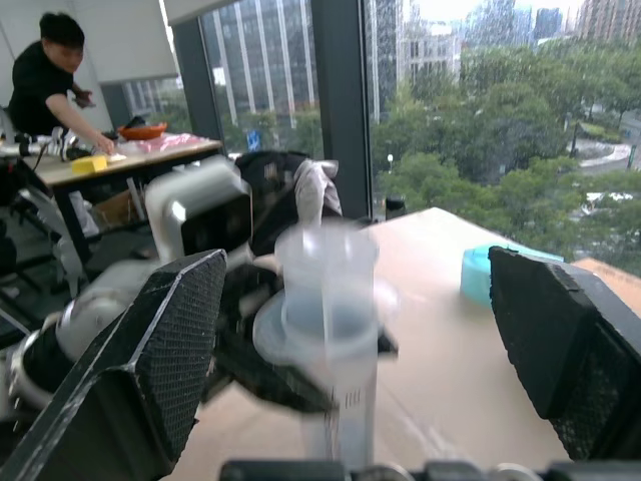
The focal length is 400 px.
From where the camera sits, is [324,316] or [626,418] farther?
[324,316]

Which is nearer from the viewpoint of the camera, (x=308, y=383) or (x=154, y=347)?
(x=154, y=347)

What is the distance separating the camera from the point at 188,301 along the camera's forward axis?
0.264 feet

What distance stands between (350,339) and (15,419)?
0.265m

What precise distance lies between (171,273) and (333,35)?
3.900ft

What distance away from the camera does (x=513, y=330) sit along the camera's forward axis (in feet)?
0.294

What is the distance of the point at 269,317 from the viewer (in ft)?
0.556

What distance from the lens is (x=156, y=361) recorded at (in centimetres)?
6.7

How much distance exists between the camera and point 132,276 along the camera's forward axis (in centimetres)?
28.0

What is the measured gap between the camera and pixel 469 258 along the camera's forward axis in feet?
1.717

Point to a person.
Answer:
(50, 69)

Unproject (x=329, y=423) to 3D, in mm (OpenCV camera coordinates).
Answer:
(7, 80, 176)

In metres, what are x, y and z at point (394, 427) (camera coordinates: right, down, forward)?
(0.075, 0.172, 0.370)

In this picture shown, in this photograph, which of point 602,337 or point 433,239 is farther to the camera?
point 433,239

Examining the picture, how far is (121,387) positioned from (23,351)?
30.5cm

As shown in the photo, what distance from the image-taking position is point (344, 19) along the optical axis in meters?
1.116

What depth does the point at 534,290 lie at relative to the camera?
8.2 centimetres

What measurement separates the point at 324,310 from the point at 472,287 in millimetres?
421
